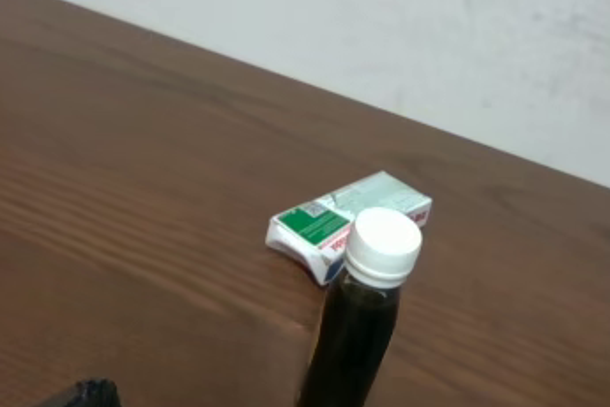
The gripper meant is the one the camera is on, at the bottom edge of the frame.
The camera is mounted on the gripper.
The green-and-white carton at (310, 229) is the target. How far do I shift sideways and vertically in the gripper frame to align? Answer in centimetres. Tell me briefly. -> You'd move 4.5 centimetres to the left and 10.1 centimetres down.
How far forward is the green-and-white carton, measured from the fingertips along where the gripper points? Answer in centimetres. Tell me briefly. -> Approximately 24.4 centimetres.
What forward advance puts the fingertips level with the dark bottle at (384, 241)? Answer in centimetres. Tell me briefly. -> That'd be 12.9 centimetres.
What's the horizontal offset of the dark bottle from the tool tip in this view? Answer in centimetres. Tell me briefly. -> 0.1 centimetres to the right or so.
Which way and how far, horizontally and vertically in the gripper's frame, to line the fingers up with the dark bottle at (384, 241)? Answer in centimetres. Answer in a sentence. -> The gripper should go 0.1 centimetres to the right and 4.4 centimetres down.
